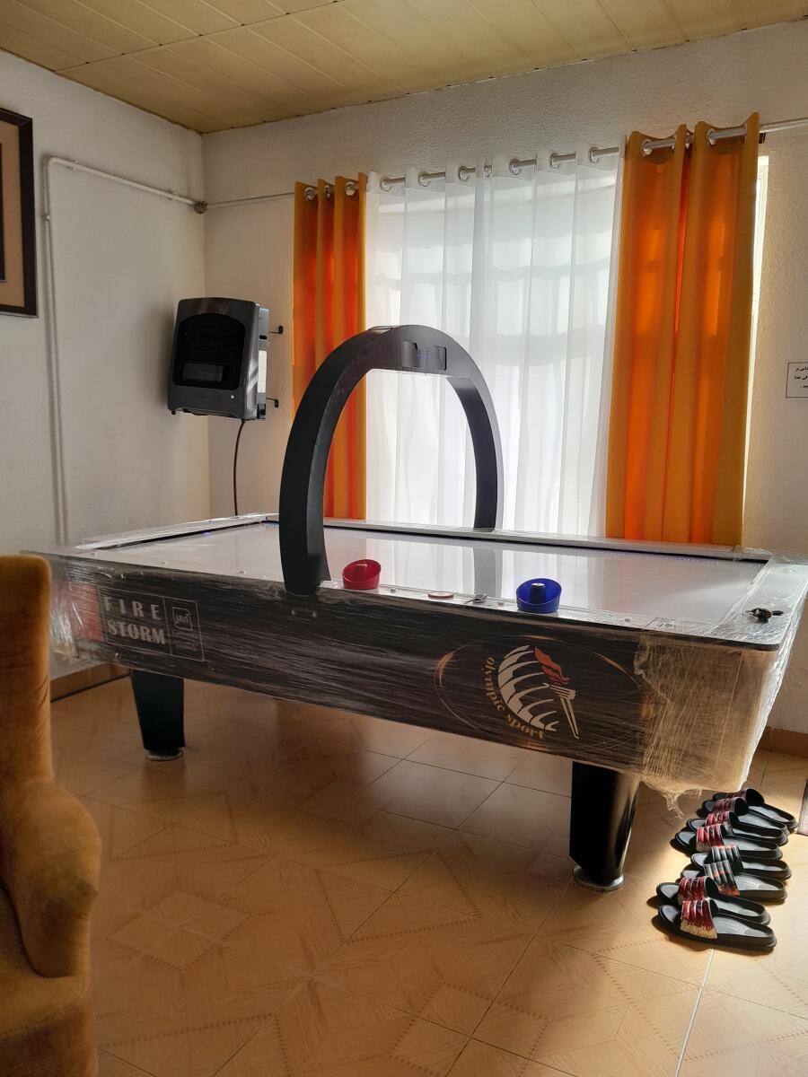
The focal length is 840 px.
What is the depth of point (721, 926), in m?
2.078
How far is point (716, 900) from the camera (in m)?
2.172
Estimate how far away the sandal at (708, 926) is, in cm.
211.9
